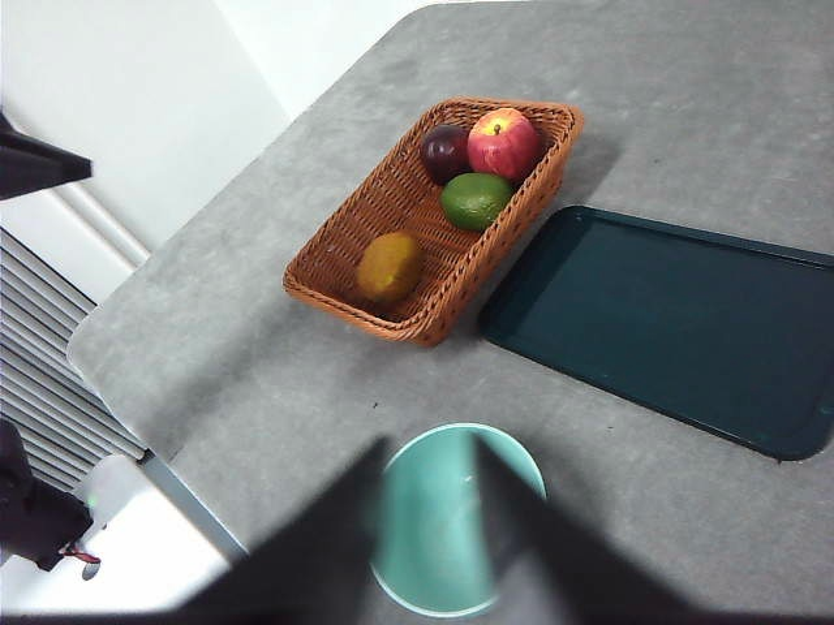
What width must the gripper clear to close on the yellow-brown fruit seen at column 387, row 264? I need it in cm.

5.7 centimeters

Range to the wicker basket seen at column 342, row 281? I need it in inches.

23.9 inches

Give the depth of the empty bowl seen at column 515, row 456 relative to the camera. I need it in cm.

38.7 centimeters

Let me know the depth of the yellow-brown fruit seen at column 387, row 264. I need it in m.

0.534 meters

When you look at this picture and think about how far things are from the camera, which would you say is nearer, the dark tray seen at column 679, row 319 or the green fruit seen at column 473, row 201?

The dark tray

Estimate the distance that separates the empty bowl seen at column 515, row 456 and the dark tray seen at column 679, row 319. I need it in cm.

16.9 centimeters

